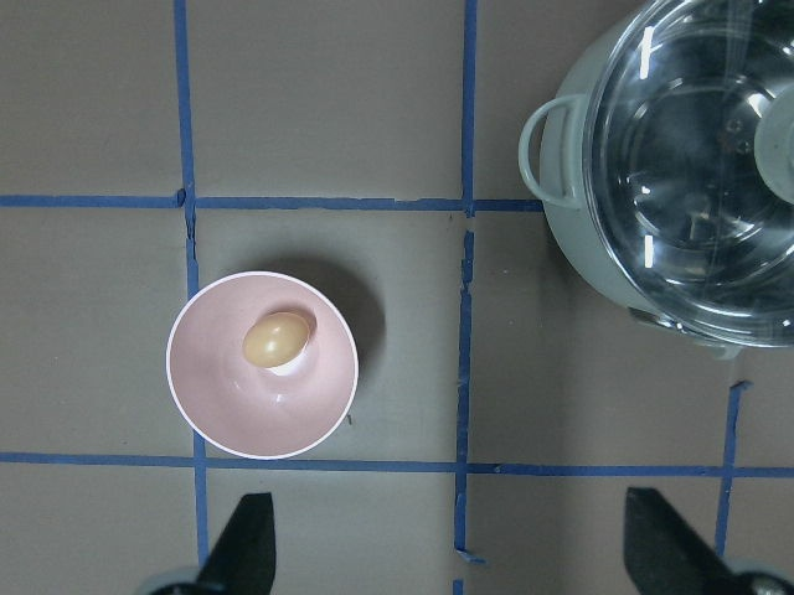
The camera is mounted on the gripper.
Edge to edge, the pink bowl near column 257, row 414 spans 148 millimeters.
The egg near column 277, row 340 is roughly 52 millimeters across.
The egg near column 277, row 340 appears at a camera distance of 470 millimeters.
